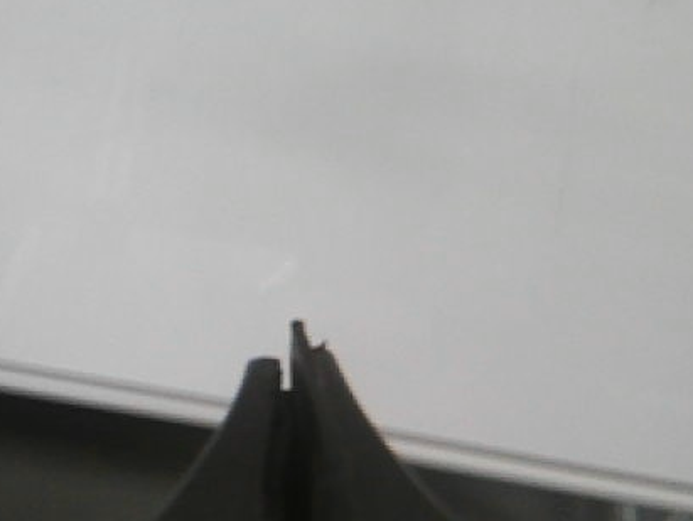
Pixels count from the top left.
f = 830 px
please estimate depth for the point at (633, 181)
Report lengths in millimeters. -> Approximately 406 mm.
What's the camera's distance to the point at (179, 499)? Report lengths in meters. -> Approximately 0.079 m.
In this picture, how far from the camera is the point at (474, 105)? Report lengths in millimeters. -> Approximately 396 mm.
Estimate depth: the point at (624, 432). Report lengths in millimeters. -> Approximately 463 mm.
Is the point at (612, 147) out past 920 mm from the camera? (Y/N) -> N.
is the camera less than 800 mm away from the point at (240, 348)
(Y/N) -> Y.
